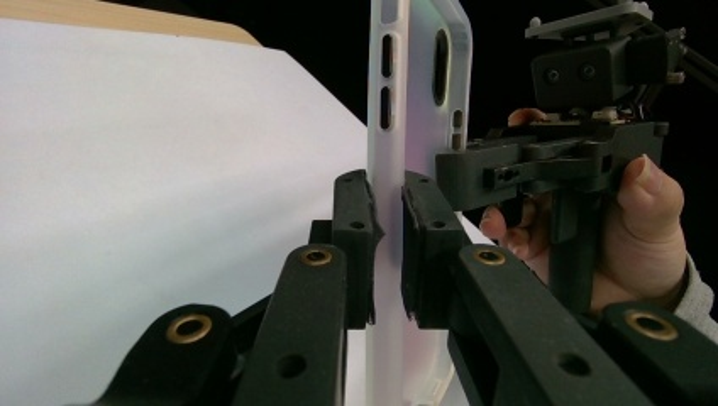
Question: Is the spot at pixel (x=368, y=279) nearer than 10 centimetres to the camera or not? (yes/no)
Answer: yes

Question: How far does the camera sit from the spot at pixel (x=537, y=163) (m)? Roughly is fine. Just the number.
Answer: 0.16

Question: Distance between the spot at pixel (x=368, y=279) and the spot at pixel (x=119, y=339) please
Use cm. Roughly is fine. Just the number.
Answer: 17

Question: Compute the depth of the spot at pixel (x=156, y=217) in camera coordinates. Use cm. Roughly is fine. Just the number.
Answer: 25

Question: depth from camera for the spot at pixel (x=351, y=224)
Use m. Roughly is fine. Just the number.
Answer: 0.09

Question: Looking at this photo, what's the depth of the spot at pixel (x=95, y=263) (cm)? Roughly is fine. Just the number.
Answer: 21

